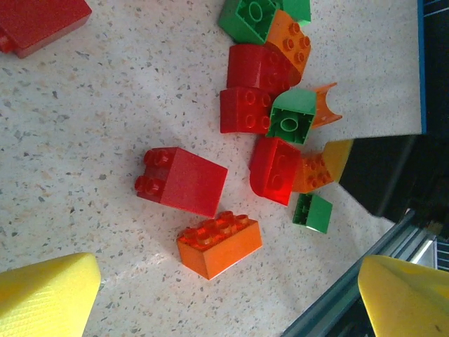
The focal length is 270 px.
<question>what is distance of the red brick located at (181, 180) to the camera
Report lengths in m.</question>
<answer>approximately 0.148 m</answer>
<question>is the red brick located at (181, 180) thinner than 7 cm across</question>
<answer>yes</answer>
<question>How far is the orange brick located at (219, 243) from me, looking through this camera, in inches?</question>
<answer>approximately 6.6 in</answer>
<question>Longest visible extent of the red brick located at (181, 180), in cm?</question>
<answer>approximately 4.8 cm</answer>
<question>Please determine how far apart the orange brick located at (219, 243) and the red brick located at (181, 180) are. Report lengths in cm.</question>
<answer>approximately 4.8 cm</answer>
